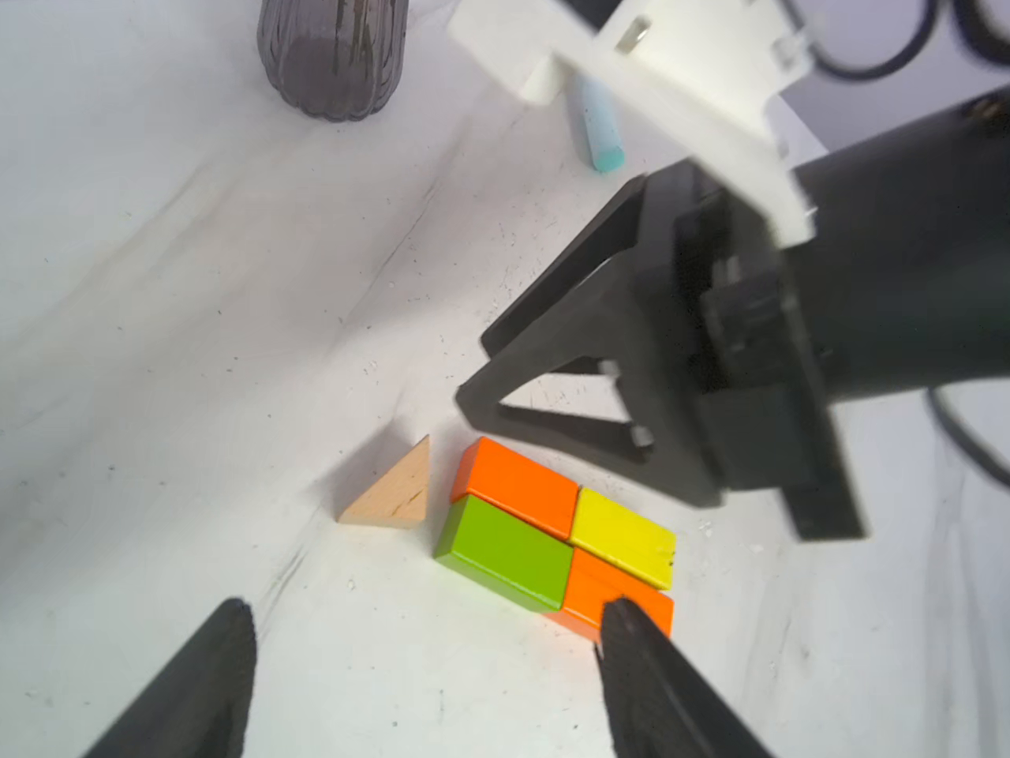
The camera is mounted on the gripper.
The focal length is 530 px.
Compute the depth of the tan triangle in camera coordinates. Round it. -> approx. 26 cm
What is the true 3D distance from the green block located at x=503, y=553 to the tan triangle located at x=392, y=504? Round it. -> approx. 6 cm
Whats the length of the green block located at x=503, y=553
Round it. -> approx. 7 cm
Quick one: depth of the yellow block located at x=629, y=540? Round it. -> approx. 28 cm
